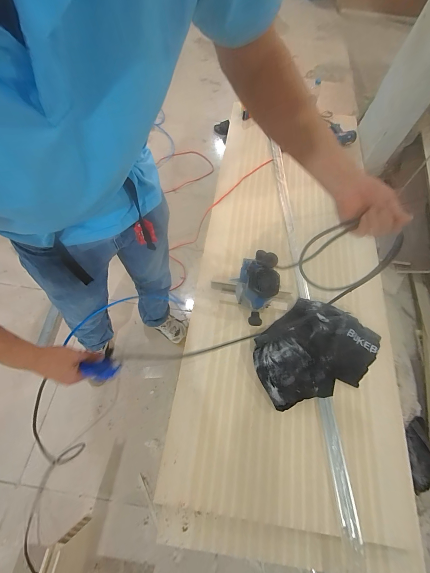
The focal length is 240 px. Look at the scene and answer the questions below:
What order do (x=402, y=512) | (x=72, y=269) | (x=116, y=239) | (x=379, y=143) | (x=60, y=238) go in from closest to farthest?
1. (x=60, y=238)
2. (x=72, y=269)
3. (x=116, y=239)
4. (x=402, y=512)
5. (x=379, y=143)

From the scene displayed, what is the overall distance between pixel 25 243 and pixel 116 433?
92.6 cm

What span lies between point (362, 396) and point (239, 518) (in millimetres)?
593

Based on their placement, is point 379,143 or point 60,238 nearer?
point 60,238

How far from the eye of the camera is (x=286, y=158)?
1.512m

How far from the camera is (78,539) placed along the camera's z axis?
2.966 feet

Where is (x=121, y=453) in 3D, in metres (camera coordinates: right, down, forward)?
(-0.395, 0.707, 1.039)

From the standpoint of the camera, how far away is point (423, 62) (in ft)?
3.698

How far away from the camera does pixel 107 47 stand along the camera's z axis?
8.02 inches

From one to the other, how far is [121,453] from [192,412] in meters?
0.425

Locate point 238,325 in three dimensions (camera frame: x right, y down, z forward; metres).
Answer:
(0.099, 0.166, 1.032)

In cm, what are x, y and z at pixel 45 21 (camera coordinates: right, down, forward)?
(-10.2, -16.0, 14.8)

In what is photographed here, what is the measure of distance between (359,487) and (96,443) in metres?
1.004

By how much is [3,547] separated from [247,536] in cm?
93.5

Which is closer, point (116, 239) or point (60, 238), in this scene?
point (60, 238)

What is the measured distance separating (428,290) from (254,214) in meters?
1.077

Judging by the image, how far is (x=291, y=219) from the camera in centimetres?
130.3

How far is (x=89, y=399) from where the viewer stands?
3.657 feet

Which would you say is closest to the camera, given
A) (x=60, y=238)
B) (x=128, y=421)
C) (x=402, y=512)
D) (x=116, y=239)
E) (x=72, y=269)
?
(x=60, y=238)

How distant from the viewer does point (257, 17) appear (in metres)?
0.265

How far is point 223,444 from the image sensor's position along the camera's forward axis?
0.845 m

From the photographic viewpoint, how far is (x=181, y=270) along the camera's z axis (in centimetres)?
140.3

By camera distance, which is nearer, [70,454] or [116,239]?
[116,239]
